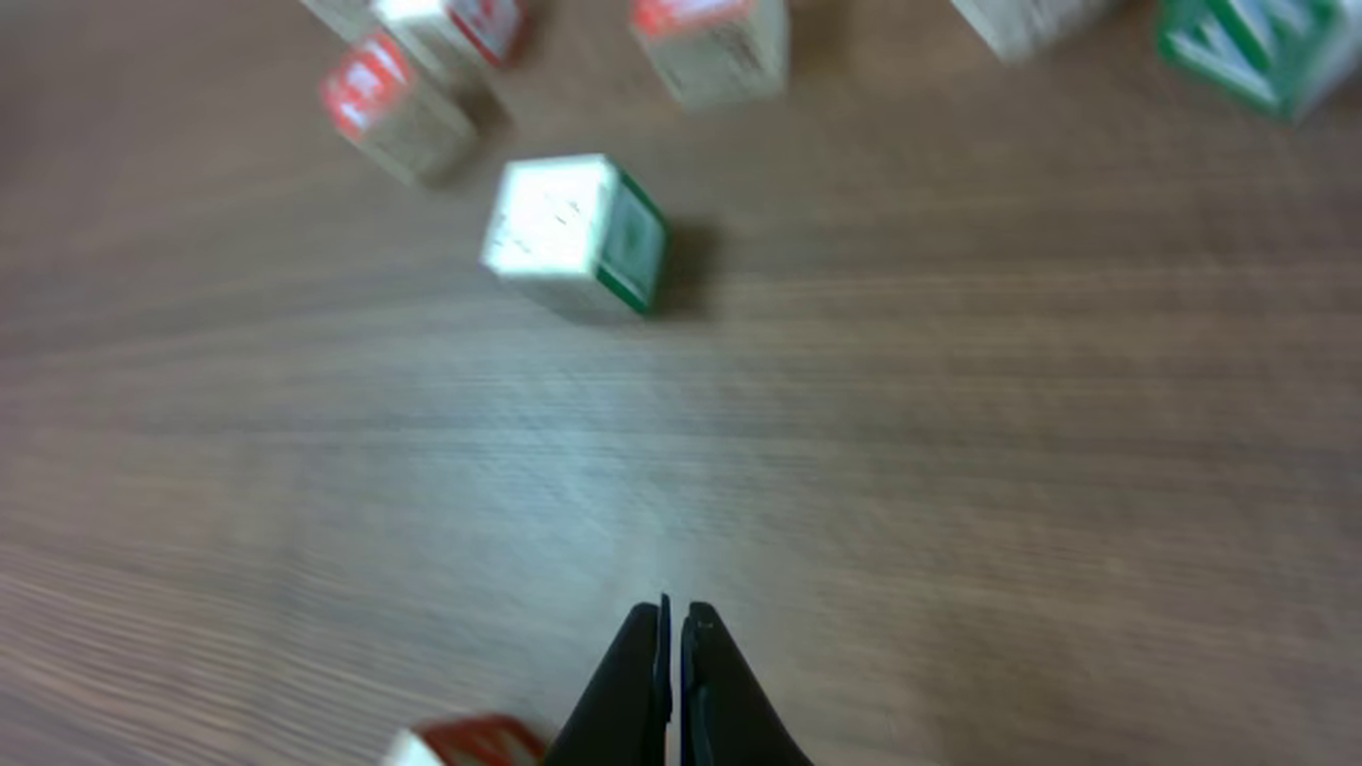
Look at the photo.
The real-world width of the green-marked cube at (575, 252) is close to 44 millimeters.
